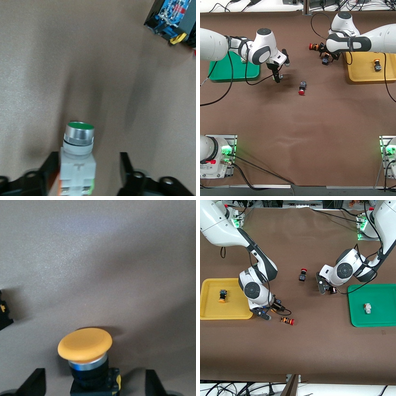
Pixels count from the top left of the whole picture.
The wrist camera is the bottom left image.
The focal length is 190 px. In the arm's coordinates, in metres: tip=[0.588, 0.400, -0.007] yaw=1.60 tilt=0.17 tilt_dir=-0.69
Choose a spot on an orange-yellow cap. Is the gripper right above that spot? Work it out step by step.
Orange-yellow cap: at (85, 344)
Spot straight below the gripper: (97, 375)
Error right in the image ≈ -0.004 m
Error up in the image ≈ 0.041 m
Image right, in the arm's axes = (cos(yaw), sin(yaw)) = (cos(1.60), sin(1.60)) = (-0.029, 1.000)
Image up, in the arm's axes = (-sin(yaw), cos(yaw)) = (-1.000, -0.029)
Move = error right · image right + error up · image up = -0.004 · (-0.029, 1.000) + 0.041 · (-1.000, -0.029) = (-0.041, -0.005) m
New position = tip + move = (0.588, 0.400) + (-0.041, -0.005) = (0.547, 0.395) m
Distance to move = √((-0.041)² + (-0.005)²) = 0.041 m
Lined up (within 0.02 m)? 0.041 ≥ 0.02, so no
